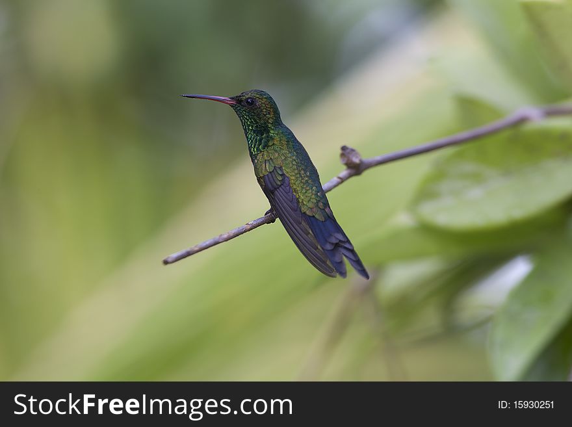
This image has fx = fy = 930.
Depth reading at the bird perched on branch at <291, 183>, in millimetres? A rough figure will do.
319 millimeters
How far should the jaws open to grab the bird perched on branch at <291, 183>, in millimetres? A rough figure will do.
19 millimeters
